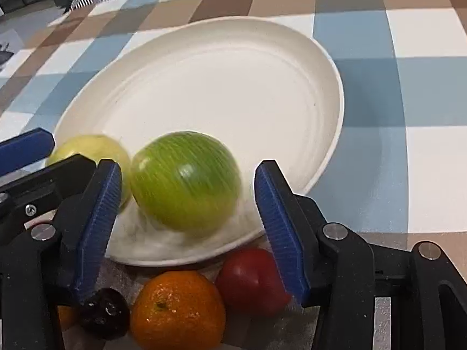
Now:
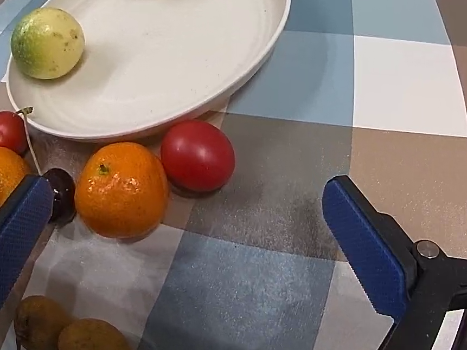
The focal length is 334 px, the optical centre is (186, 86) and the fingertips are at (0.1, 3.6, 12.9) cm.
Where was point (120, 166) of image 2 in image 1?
[179, 300]
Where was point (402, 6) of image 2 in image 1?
[450, 83]
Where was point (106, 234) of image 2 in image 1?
out of view
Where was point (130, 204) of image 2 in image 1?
[190, 336]
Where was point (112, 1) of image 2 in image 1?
[147, 89]
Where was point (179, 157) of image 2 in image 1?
[237, 287]
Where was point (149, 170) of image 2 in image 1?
[208, 301]
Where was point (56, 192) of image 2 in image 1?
[108, 310]
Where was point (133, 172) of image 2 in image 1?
[191, 304]
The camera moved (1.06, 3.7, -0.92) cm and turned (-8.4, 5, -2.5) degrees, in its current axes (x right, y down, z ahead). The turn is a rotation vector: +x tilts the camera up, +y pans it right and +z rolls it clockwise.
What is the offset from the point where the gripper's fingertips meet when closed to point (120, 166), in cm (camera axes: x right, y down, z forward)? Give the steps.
Match in image 1: (179, 300)
Lens distortion: too large to triangulate
Depth by eye ≈ 13.8 cm
Right of the camera = (x - centre x) * depth / focal length = (120 - 186) * 13.8 / 334 = -2.7 cm
Down from the camera = (y - centre y) * depth / focal length = (166 - 86) * 13.8 / 334 = 3.3 cm
Offset = (right, down, depth) - fingertips = (-2.7, 3.3, 13.8) - (0.1, 3.6, 12.9) = (-2.8, -0.3, 0.9) cm
Would the fingertips close on that exact spot? maybe
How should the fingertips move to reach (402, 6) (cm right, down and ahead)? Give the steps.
Match in image 1: (450, 83)
Lens distortion: too large to triangulate
Depth by eye ≈ 20.0 cm
Right of the camera ≈ 15.6 cm
Down from the camera ≈ -5.8 cm
Offset = (right, down, depth) - fingertips = (15.6, -5.8, 20.0) - (0.1, 3.6, 12.9) = (15.5, -9.4, 7.1) cm
Would the fingertips close on that exact spot? no
